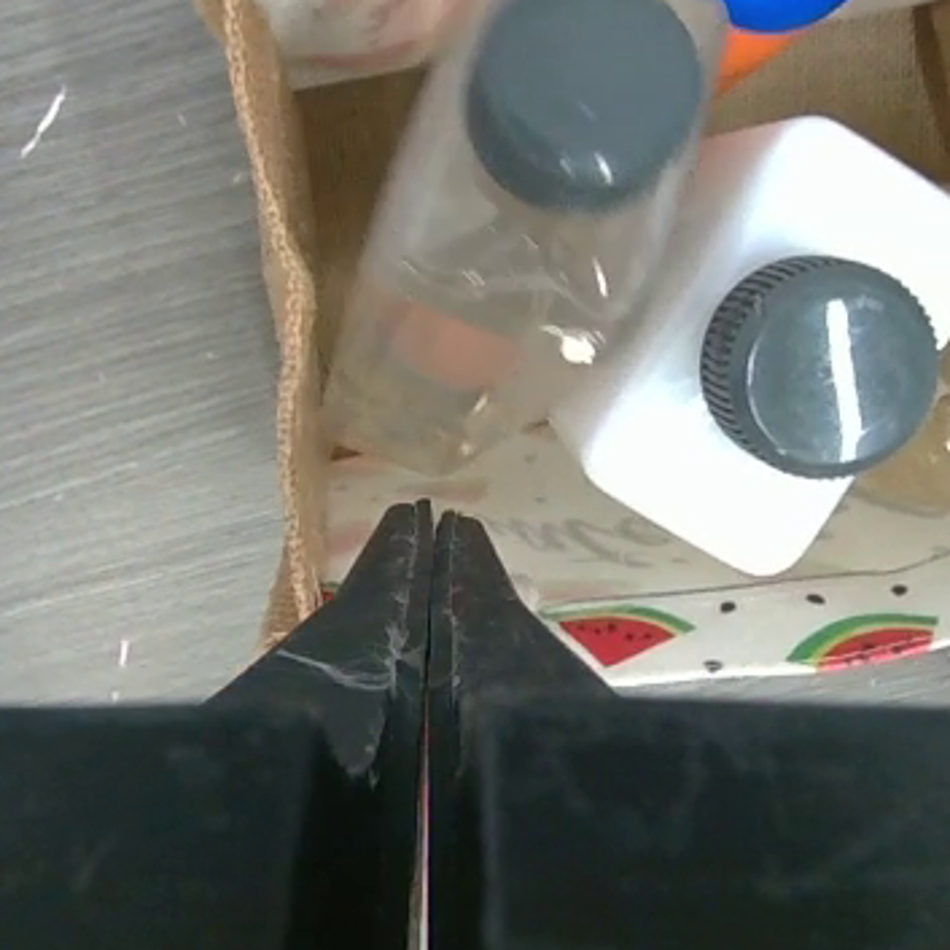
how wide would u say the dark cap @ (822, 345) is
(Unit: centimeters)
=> 3.6cm.
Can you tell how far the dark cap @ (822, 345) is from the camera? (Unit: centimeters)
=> 16.3cm.
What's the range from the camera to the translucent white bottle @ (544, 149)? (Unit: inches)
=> 6.0in.
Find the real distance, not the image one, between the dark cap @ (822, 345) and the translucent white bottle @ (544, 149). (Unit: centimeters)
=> 5.3cm.
